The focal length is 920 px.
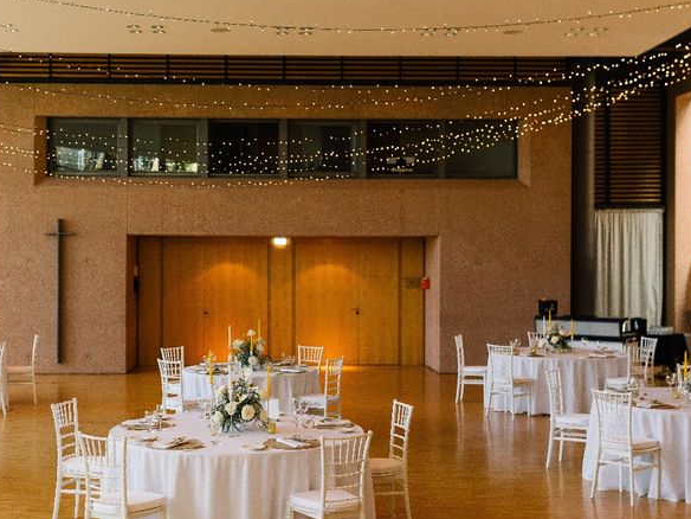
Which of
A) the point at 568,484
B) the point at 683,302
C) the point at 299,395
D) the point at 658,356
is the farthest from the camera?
the point at 683,302

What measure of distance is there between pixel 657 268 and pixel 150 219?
32.6 feet

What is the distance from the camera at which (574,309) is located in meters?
17.0

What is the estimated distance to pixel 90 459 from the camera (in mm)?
6776

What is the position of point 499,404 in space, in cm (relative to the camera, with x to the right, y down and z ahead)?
(217, 205, 1311)

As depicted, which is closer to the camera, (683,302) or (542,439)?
(542,439)

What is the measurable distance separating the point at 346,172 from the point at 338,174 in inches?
5.6

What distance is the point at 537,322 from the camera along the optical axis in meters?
15.4

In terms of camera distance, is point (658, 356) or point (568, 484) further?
point (658, 356)

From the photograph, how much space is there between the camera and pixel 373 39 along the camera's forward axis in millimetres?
13396

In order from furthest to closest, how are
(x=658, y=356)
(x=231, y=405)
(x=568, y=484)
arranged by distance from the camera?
(x=658, y=356) > (x=568, y=484) > (x=231, y=405)

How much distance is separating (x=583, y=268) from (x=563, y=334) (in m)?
3.70

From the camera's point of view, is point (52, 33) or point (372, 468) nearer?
point (372, 468)

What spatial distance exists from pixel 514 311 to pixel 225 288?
5.42 metres

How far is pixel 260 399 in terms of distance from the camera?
23.4ft

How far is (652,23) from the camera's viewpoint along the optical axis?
12345 millimetres

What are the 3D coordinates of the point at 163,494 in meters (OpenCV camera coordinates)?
(-1.25, 1.62, 6.24)

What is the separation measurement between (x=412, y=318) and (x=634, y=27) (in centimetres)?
718

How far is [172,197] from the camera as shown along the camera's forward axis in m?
16.2

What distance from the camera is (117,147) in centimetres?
1620

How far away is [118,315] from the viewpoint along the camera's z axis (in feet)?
52.7

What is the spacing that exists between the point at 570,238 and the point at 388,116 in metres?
4.01

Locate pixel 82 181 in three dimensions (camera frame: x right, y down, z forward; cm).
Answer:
(-466, -137, 1601)
